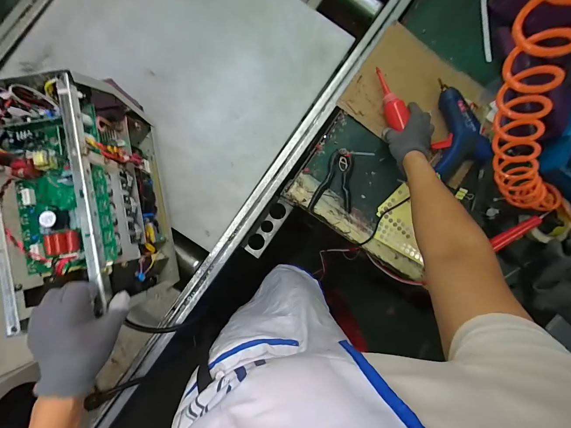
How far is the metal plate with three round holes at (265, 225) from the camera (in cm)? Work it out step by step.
Opposite edges: (286, 201), (250, 254)
True size across the view: about 15.5 cm
Size in pixels = sqrt((286 - 250)^2 + (254 - 201)^2) = 64 px
Focal length: about 260 px
Depth = focal length * true size / size in pixels = 260 * 15.5 / 64 = 63.0 cm
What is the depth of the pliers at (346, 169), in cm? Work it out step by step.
Opposite edges: (345, 149), (345, 211)
True size across the view: about 13.6 cm
Size in pixels = 211 - 149 = 62 px
Depth = focal length * true size / size in pixels = 260 * 13.6 / 62 = 57.0 cm
